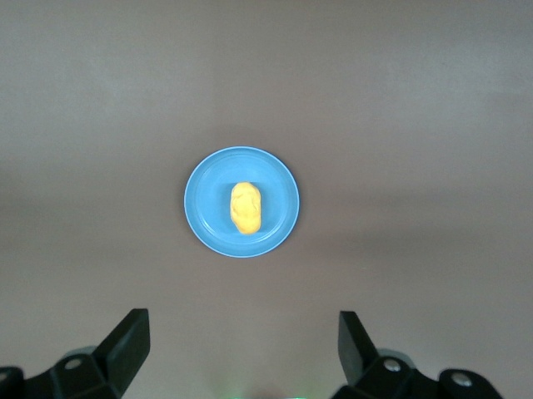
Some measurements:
Straight-line from the fingertips, is the potato further than 20 centimeters away? (yes/no) yes
Looking at the image, are the gripper's fingertips to the left or to the right of the plate @ [204, 200]? right
which vertical way in the frame should the gripper move to line up with the plate @ [204, 200]? up
